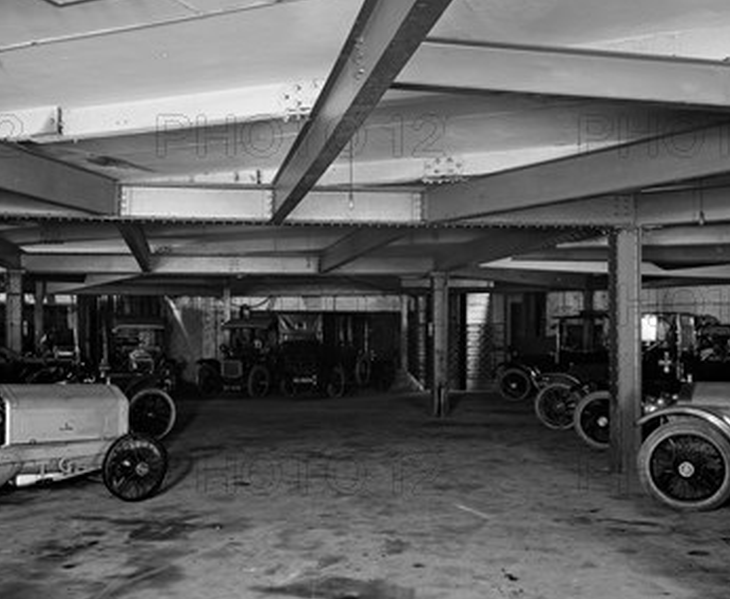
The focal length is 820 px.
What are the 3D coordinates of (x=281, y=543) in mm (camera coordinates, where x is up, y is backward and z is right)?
(-1789, -6058, -612)

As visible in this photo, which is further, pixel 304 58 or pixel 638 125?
pixel 638 125

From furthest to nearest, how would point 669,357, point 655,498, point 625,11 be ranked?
1. point 669,357
2. point 655,498
3. point 625,11

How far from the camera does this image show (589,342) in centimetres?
1613

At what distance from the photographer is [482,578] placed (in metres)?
5.22

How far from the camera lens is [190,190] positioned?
8127 millimetres

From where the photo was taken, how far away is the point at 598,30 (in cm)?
452

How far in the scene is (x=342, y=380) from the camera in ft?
64.9

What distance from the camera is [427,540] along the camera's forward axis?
20.1 feet

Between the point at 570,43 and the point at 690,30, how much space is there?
65 cm

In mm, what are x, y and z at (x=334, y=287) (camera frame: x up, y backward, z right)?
(294, -20574, -765)

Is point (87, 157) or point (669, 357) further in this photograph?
point (669, 357)

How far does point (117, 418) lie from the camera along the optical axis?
797 centimetres

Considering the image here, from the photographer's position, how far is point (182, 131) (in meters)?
6.53

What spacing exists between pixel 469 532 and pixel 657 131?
3461mm

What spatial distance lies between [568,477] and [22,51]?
6.60 meters

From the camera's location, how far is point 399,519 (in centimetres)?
679

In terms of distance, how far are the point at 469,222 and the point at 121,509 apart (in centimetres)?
422

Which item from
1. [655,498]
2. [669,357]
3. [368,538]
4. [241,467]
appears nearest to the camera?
[368,538]

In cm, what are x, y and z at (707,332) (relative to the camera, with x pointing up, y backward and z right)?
(-68, -1729, 720)

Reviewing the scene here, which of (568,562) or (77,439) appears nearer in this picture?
(568,562)

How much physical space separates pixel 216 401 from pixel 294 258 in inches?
185

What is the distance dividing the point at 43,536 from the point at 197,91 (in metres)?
3.51
